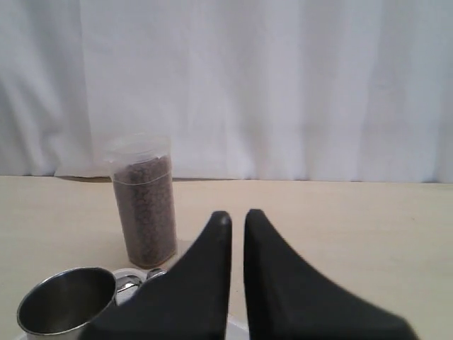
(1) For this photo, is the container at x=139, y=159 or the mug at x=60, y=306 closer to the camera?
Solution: The mug.
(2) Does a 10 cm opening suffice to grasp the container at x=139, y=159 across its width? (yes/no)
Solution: Yes.
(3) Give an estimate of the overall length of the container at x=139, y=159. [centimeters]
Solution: ~18.6 cm.
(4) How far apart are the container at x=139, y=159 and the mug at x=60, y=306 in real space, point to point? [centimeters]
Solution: ~17.4 cm.
